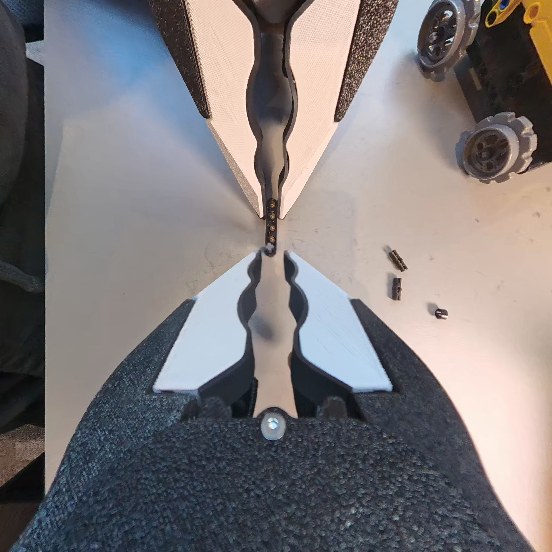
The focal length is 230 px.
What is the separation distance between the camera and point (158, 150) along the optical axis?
0.540 feet

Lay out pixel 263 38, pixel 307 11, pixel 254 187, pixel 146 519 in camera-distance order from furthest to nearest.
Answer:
pixel 263 38 → pixel 254 187 → pixel 307 11 → pixel 146 519

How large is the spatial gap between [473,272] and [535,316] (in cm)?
5.4

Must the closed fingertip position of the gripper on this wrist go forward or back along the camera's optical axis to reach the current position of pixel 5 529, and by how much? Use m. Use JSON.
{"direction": "forward", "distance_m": 0.068}

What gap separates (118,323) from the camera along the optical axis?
163 mm

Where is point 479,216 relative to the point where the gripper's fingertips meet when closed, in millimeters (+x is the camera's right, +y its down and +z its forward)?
(144, -27, 12)

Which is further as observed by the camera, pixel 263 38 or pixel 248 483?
pixel 263 38

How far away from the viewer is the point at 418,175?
16.5 centimetres

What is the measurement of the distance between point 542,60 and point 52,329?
338mm

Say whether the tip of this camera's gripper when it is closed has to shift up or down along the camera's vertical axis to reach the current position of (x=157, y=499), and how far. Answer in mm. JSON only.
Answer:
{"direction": "down", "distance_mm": 54}

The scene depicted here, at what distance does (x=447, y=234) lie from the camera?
16.4cm

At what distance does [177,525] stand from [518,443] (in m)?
0.236

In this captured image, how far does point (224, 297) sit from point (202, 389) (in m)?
0.040

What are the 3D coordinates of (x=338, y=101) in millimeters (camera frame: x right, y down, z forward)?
(28, -80, 106)

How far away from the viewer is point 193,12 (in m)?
0.087

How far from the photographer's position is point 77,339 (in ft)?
0.533

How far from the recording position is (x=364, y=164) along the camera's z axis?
16.5cm

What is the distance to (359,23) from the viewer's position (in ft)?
0.290

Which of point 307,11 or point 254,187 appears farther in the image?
point 254,187

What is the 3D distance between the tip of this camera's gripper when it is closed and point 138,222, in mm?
101

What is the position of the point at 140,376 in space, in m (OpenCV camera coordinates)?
(-0.038, 0.029, 0.066)

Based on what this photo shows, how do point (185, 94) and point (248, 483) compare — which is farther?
point (185, 94)

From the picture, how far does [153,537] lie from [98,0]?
0.291m

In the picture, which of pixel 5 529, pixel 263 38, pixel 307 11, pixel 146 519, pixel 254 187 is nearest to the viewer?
pixel 146 519

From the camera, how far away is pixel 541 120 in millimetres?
134

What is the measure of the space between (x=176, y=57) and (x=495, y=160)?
18.4 centimetres

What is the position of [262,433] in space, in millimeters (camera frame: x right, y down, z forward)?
(-3, 34, 51)
